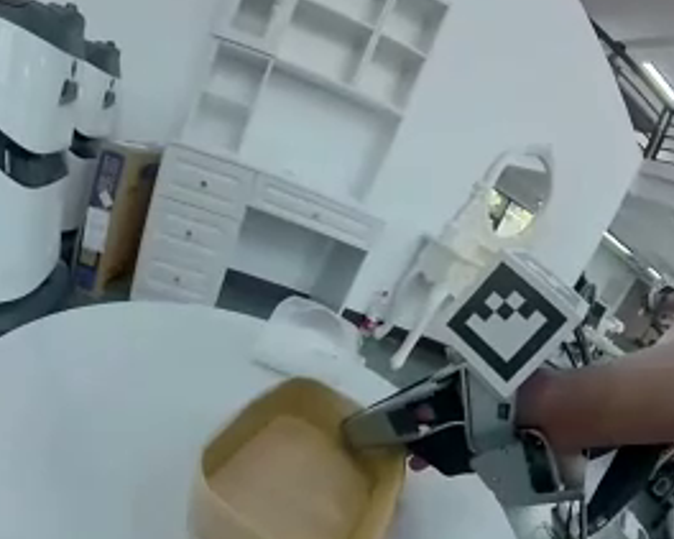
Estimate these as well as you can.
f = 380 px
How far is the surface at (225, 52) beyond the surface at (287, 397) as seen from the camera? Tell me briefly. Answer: By about 5.1 feet.
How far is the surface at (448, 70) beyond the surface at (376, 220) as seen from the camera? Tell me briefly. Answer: By about 1.3 feet.
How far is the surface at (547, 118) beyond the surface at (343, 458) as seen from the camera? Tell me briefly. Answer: By about 7.2 feet.
